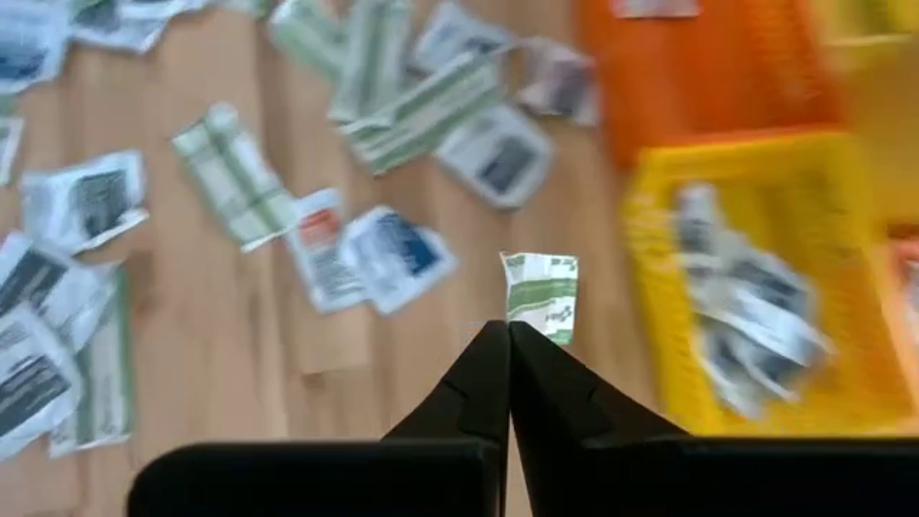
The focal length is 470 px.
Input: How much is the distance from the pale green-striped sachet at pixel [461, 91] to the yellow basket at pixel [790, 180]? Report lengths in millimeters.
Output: 193mm.
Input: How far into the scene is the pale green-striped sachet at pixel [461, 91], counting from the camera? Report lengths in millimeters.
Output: 266mm.
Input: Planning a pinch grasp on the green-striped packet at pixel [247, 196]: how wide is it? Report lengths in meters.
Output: 0.035m.
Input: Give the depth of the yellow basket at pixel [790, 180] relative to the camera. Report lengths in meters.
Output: 0.261m.
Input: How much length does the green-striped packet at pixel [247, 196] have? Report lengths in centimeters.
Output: 7.5cm.
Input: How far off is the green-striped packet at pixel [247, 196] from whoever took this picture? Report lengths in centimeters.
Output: 24.1cm.
